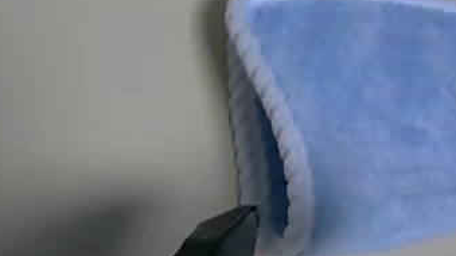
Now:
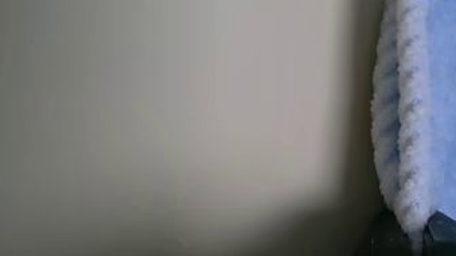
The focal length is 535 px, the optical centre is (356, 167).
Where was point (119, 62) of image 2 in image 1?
[51, 151]
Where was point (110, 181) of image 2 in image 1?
[70, 228]
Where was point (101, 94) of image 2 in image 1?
[46, 176]
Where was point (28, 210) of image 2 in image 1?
out of view
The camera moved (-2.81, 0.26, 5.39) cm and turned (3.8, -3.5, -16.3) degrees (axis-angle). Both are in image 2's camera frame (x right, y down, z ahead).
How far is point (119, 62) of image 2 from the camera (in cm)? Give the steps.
In image 1: (51, 151)
Lens distortion: small
Corrected for the turn = (51, 151) rotated by (-3.8, 3.5, 16.3) degrees = (105, 109)
Shift in y = 109 - 62 = 47 px
Pixels from centre = 109 - 167 = -58 px
Depth = (focal length · move down - pixels from centre · move ahead) / shift = (535 · 0.26 - (-58) · 5.39) / 47 = (139.1 - (-312.62)) / 47 = 451.72 / 47 = 9.6 cm
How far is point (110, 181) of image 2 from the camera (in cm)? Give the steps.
In image 1: (70, 228)
Lens distortion: small
Corrected for the turn = (70, 228) rotated by (-3.8, 3.5, 16.3) degrees = (99, 185)
Shift in x = 99 - 110 = -11 px
Pixels from centre = 99 - 356 = -257 px
Depth = (focal length · move right - pixels from centre · move ahead) / shift = (535 · (-2.81) - (-257) · 5.39) / (-11) = (-1503.35 - (-1385.23)) / (-11) = -118.12 / (-11) = 10.7 cm
